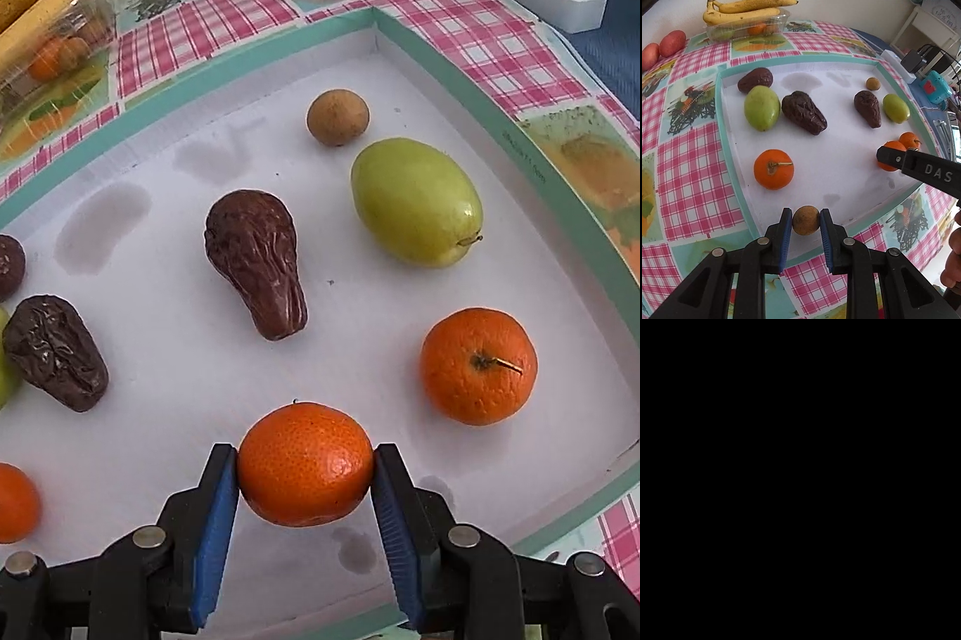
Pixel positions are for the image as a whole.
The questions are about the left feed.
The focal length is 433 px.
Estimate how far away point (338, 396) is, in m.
0.144
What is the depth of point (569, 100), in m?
0.162
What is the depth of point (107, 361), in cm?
16.7
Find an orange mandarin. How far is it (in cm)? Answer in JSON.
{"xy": [306, 472], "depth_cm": 10.3}
